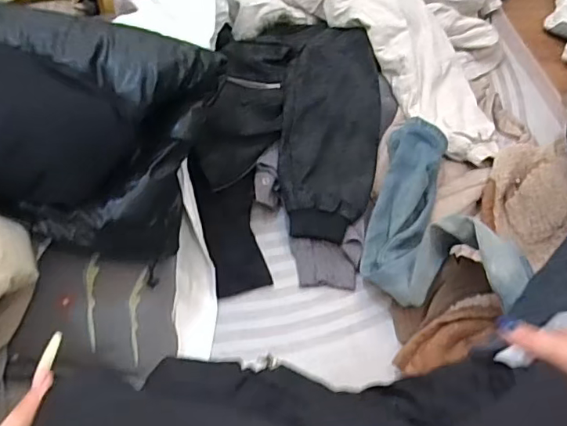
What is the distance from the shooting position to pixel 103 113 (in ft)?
2.268

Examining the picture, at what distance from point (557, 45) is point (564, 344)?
1.154 m

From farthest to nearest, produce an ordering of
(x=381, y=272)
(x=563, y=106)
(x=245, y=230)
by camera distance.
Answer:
(x=563, y=106)
(x=245, y=230)
(x=381, y=272)

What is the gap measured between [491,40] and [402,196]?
0.579 m

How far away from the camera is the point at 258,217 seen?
38.96 inches

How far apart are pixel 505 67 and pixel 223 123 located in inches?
29.39

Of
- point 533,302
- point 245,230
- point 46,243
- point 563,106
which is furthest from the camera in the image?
point 563,106

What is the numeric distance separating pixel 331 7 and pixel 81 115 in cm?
71.2

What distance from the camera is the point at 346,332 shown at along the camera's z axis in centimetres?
87.6

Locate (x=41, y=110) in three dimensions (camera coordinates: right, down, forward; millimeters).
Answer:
(-292, -123, 647)

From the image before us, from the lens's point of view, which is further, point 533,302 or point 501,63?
point 501,63

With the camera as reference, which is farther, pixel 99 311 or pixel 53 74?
pixel 99 311

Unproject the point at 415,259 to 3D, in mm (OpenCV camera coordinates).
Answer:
(206, 73, 838)

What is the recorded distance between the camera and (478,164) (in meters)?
1.040

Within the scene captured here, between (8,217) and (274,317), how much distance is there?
0.427 m

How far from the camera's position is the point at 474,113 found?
1.096 meters

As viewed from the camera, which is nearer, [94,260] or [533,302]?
[533,302]

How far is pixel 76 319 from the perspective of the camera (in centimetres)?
74.5

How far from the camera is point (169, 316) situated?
31.50 inches

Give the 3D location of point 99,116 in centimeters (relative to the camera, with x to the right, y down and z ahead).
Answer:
(-23.5, -12.4, 68.9)

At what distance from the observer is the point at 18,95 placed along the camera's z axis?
2.094 ft

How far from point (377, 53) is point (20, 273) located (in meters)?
0.829

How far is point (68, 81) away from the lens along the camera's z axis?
679 mm
